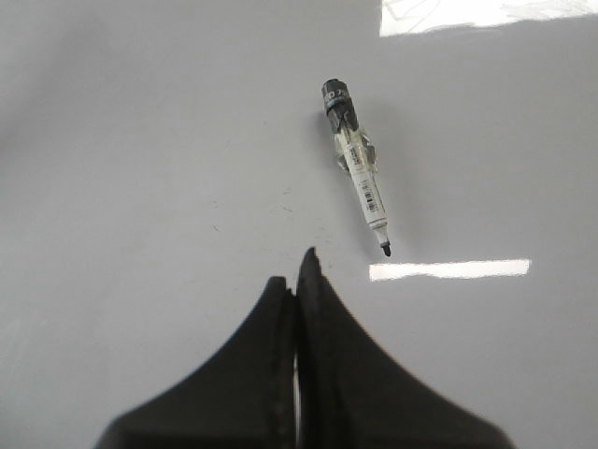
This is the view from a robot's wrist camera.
From where the picture was taken, the uncapped marker seen at 359,169 is about 0.328 m away.
The distance of the uncapped marker seen at 359,169 from the spot at 394,162 is about 0.042 m.
Of the spot at 195,371 and the spot at 166,146, the one farther from the camera is the spot at 166,146.
The spot at 252,368 sits 0.075 m from the camera.
When the spot at 540,322 and the spot at 7,93 are compared by distance to the camera, the closer is the spot at 540,322.
The depth of the spot at 528,85 is 0.361 m.
